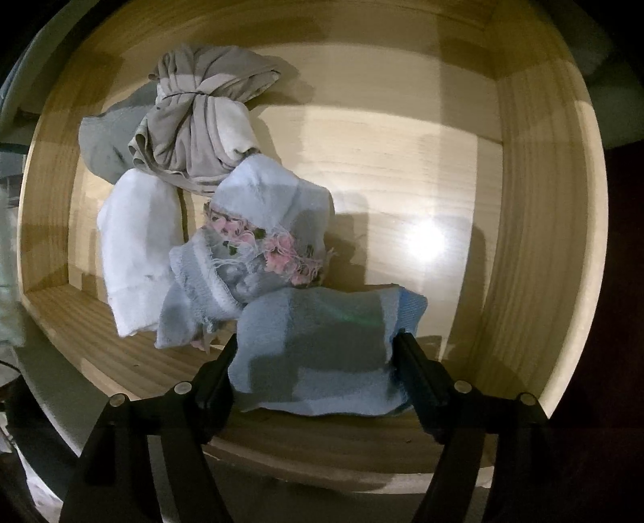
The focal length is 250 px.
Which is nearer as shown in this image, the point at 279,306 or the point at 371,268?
the point at 279,306

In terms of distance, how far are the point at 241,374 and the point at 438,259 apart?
11.3cm

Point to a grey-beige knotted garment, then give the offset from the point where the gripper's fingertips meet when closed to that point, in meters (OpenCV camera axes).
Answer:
(201, 121), offset (-0.060, -0.112, -0.033)

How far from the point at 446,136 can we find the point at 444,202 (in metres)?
0.041

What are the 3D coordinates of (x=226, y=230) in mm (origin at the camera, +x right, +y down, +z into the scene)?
(-40, -18, 100)

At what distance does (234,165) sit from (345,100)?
0.252 feet

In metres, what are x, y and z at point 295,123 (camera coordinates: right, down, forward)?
(-0.015, -0.088, 0.126)

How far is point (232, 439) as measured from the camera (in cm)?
7.6

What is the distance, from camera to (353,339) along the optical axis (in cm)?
9.5

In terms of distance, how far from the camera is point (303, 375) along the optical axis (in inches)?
3.49

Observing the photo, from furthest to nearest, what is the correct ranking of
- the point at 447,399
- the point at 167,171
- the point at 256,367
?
1. the point at 167,171
2. the point at 256,367
3. the point at 447,399

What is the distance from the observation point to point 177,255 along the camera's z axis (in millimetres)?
100

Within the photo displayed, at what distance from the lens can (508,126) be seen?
9.6 centimetres

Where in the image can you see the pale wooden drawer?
[535,241]

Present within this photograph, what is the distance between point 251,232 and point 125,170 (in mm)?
123

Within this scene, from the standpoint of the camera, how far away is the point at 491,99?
0.337 feet

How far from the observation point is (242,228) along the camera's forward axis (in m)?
0.100

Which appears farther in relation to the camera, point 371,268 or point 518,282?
point 371,268

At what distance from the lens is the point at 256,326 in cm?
9.1
